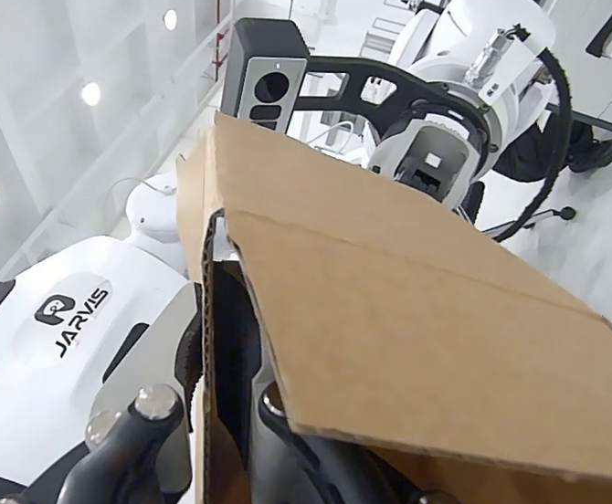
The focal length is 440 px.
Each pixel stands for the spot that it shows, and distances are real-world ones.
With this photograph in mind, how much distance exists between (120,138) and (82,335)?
16.810 ft

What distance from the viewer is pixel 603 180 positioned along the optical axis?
1.85 meters

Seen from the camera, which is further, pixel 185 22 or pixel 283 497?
pixel 185 22

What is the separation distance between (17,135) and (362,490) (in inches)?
180.23

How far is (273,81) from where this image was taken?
22.7cm

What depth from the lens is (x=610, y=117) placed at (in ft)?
2.81

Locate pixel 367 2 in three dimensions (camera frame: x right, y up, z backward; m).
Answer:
(0.749, 3.223, -6.076)

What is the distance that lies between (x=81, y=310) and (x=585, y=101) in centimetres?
90.7

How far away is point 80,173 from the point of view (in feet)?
14.77

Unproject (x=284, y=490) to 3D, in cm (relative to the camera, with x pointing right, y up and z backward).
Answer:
(-0.5, -4.8, -8.3)

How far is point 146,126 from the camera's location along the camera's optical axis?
5289 mm

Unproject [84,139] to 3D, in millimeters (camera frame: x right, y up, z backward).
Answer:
(-2363, 1182, -4459)

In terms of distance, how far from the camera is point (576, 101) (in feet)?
2.80

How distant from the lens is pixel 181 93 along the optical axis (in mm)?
5811

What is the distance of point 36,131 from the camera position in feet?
12.89

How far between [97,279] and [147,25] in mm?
5493

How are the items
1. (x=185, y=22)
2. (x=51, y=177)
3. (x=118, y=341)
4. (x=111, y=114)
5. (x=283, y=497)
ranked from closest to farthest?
(x=283, y=497) → (x=118, y=341) → (x=51, y=177) → (x=111, y=114) → (x=185, y=22)

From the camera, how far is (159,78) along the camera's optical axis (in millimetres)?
5362

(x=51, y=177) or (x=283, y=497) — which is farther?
(x=51, y=177)

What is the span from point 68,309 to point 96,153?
4934 mm

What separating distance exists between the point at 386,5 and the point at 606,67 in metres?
5.95

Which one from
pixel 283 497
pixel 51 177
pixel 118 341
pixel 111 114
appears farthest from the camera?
pixel 111 114
